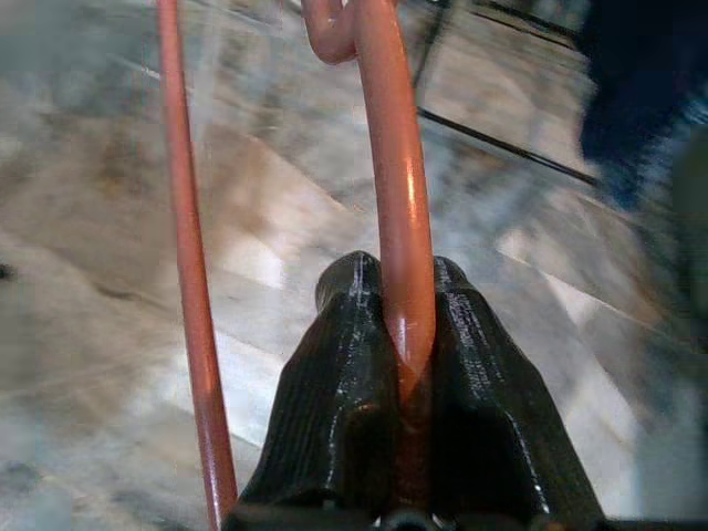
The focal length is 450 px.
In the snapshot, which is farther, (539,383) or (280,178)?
(280,178)

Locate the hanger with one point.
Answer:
(395, 178)

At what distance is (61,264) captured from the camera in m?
0.855

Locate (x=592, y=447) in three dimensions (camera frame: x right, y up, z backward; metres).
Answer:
(0.447, -0.350, -0.831)

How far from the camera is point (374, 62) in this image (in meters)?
0.075

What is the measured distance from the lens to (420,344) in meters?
0.066

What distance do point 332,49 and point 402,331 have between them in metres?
0.055

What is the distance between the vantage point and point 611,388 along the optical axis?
89.7 cm

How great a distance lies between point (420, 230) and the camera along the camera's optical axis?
71mm

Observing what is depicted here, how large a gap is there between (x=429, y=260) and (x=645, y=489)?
1001 millimetres

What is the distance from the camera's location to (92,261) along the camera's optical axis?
864 mm

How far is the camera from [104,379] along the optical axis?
77.1cm

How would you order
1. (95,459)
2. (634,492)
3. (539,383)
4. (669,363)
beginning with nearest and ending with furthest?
(539,383)
(95,459)
(634,492)
(669,363)

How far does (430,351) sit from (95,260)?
94.9 cm

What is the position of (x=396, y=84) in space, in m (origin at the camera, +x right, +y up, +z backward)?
(0.007, 0.029, -0.075)

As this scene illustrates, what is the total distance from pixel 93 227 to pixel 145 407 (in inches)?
15.10

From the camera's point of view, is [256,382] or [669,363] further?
[669,363]

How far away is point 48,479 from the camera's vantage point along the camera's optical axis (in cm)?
66.6
